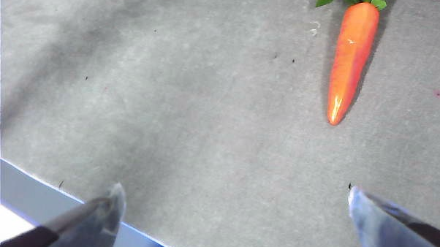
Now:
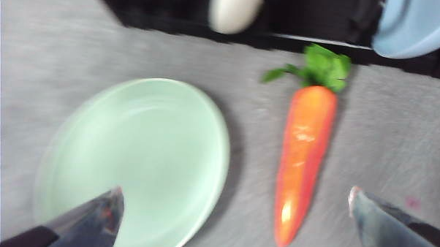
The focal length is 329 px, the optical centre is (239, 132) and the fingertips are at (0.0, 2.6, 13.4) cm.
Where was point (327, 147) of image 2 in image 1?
[369, 57]
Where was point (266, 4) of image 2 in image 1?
out of view
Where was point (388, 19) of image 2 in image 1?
out of view
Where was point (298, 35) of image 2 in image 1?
out of view
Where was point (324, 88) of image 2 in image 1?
[370, 4]
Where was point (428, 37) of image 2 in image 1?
out of view
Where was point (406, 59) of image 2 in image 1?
out of view
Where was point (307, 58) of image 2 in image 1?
out of view
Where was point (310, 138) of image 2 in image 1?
[359, 42]
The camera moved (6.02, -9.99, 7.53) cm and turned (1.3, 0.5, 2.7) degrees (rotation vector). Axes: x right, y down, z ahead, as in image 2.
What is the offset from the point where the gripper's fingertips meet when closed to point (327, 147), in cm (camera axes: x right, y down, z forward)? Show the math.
Same point in image 1: (369, 57)
Lens distortion: small
Without the rotation = (369, 57) rotated by (-1.3, -0.5, -2.7) degrees = (362, 59)
Disparity in y = 59 − 147 = -88 px
Pixels from centre = 59 − 132 = -73 px
Depth = (focal length × move down − pixels from centre × move ahead) ÷ disparity = (329 × (-9.99) − (-73) × 7.53) ÷ (-88) = (-3286.71 − (-549.69)) ÷ (-88) = -2737.02 ÷ (-88) = 31.1 cm
Right of the camera = (x − centre x) × depth ÷ focal length = (327 − 239) × 31.1 ÷ 329 = 8.3 cm
Down from the camera = (y − centre y) × depth ÷ focal length = (147 − 132) × 31.1 ÷ 329 = 1.4 cm
Offset = (right, down, depth) − fingertips = (8.3, 1.4, 31.1) − (0.0, 2.6, 13.4) = (8.3, -1.2, 17.7) cm
Between the fingers? no
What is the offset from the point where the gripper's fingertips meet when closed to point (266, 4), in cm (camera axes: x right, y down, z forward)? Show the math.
Same point in image 1: out of view, so can't triangulate
Depth ≈ 34.8 cm
Right of the camera = (x − centre x) × depth ÷ focal length = (266 − 239) × 34.8 ÷ 329 = 2.9 cm
Down from the camera = (y − centre y) × depth ÷ focal length = (4 − 132) × 34.8 ÷ 329 = -13.5 cm
Offset = (right, down, depth) − fingertips = (2.9, -13.5, 34.8) − (0.0, 2.6, 13.4) = (2.9, -16.1, 21.4) cm
Between the fingers? no
